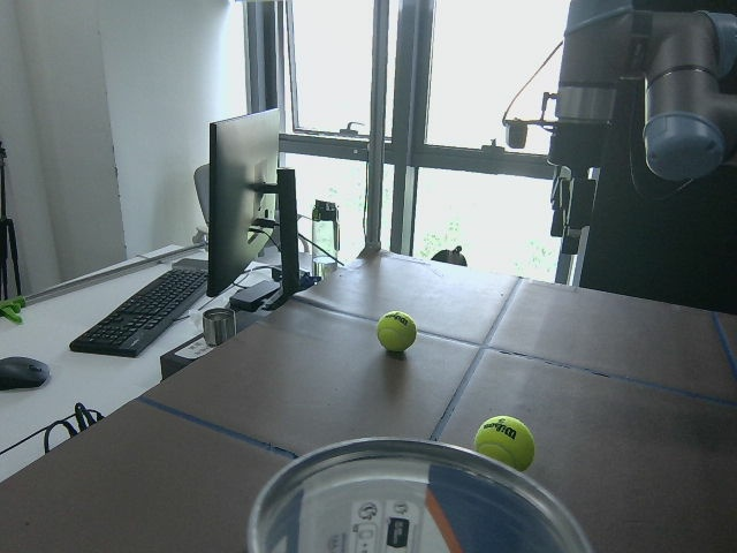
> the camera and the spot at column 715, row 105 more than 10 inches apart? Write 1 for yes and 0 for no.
1
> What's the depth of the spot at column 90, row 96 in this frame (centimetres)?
Roughly 204.8 centimetres.
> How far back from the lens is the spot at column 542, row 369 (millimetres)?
868 millimetres or so.
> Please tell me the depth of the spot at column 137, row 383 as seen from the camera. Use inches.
That's 37.6 inches.
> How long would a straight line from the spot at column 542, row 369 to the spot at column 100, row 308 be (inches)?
About 39.0 inches.
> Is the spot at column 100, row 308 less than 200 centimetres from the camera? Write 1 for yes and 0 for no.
1
